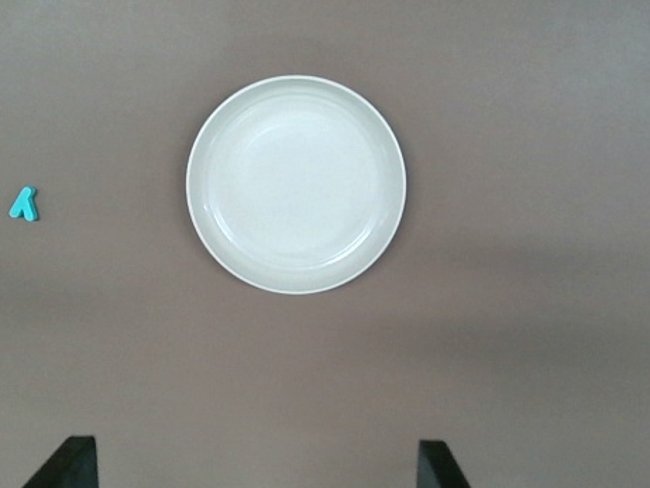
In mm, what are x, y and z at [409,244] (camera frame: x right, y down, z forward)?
(81, 1, 532)

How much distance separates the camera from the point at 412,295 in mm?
544

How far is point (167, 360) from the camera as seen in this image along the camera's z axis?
1.827 feet

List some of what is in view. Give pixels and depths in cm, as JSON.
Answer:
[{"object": "beige plate", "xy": [296, 185], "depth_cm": 51.2}]

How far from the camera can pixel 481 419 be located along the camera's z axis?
580 millimetres

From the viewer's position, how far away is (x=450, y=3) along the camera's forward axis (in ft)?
1.574

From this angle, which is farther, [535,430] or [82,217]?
[535,430]

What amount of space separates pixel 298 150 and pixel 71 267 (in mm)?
254

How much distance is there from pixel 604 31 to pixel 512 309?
0.869ft

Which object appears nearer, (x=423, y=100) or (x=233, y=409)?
(x=423, y=100)

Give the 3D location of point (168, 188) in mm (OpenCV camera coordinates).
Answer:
(-149, -53, 513)

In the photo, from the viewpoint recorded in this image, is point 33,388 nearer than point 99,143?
No

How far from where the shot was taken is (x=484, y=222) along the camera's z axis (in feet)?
1.732

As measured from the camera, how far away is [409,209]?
52.3cm

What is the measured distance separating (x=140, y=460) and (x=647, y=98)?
62.3 cm

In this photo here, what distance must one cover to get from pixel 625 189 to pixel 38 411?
25.05 inches

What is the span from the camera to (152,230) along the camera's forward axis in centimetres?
52.3

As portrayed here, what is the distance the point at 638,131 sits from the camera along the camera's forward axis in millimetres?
511
